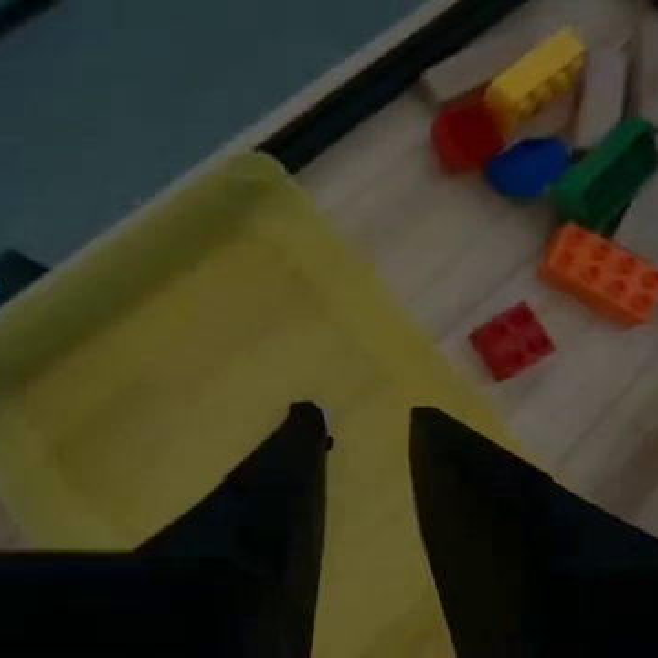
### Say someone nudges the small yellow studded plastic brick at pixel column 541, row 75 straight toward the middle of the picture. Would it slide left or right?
left

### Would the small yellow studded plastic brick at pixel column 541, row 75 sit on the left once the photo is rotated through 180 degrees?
yes

